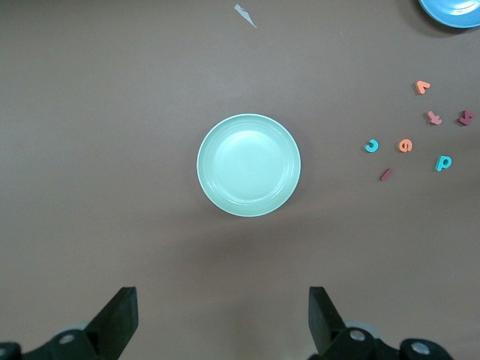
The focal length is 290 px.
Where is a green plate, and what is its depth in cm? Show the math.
Position in the image: (249, 155)
Edge pixels: (197, 165), (300, 165)
Apparent size = 300 - 197 = 103 px
Real size: about 19.6 cm
Depth = focal length * real size / apparent size = 290 * 19.6 / 103 = 55.2 cm
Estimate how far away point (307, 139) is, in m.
0.571
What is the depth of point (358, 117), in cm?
56.6
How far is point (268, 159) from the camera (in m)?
0.572
